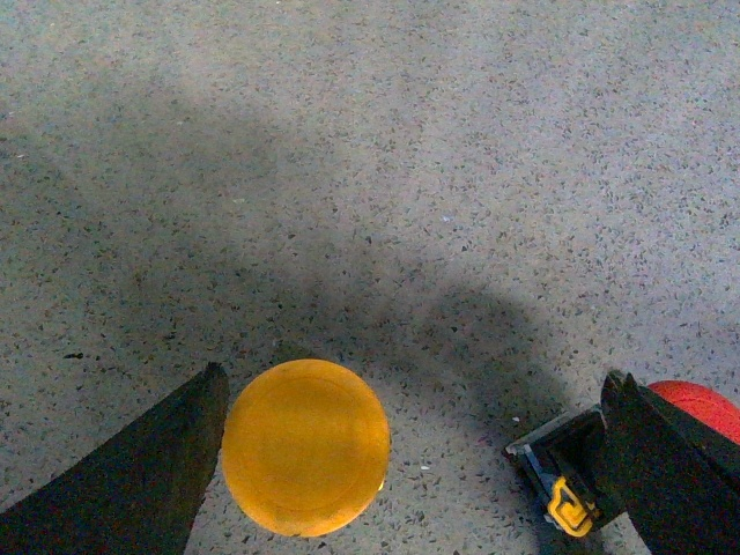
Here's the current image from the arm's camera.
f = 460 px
What's the left-right separation from the fingertips to the yellow button at 306,446? Use millimetres. No need to be exact. Answer: left: 23 mm
Left of the end effector or right of it, where's the red dome at 701,405? Answer: right
I'd like to know the vertical offset, gripper frame, from my fingers' line to the red dome at 701,405. Use millimetres. No need to be exact. Answer: down: 16 mm
